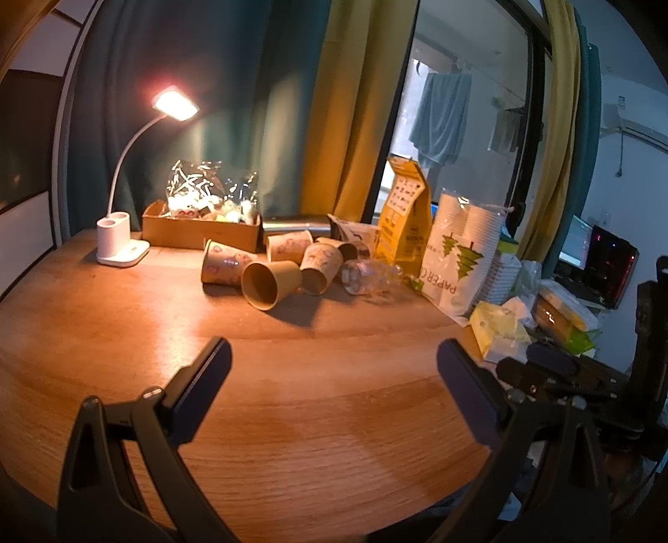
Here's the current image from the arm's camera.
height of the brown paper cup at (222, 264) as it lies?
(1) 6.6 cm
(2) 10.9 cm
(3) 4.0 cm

(1)

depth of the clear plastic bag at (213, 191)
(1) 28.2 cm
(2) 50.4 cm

(2)

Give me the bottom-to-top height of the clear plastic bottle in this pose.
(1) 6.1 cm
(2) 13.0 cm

(1)

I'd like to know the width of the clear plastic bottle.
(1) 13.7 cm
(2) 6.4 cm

(2)

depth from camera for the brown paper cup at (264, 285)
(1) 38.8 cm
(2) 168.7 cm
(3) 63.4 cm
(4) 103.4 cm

(1)

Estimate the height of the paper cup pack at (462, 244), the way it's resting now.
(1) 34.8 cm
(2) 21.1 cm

(2)

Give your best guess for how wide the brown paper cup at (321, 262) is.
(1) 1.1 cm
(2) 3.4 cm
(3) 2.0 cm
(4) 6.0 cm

(4)

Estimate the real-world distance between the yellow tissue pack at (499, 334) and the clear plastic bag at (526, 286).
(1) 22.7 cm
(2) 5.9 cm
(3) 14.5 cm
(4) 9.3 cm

(1)

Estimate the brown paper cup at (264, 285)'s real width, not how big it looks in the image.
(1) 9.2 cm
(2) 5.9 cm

(1)

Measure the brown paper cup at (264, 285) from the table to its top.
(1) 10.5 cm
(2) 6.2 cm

(2)

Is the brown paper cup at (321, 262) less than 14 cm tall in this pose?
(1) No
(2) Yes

(2)

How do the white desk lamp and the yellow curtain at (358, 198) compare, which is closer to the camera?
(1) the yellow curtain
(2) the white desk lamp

(2)

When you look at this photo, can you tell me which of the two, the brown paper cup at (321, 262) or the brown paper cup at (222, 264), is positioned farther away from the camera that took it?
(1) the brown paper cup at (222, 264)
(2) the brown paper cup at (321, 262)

(2)

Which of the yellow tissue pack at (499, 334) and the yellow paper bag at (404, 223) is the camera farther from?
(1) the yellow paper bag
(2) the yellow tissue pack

(1)

